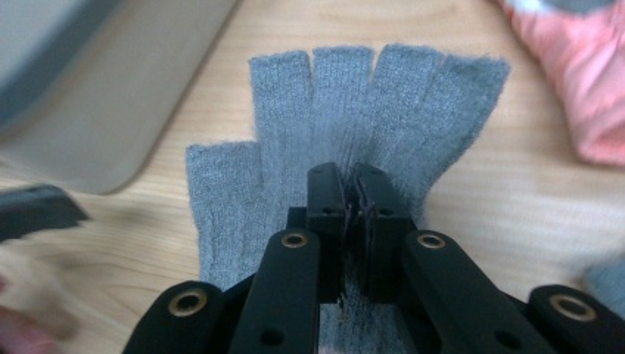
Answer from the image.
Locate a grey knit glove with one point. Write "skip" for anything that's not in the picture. x=347, y=124
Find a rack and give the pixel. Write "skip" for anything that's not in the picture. skip
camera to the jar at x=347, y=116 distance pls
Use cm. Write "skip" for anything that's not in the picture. skip
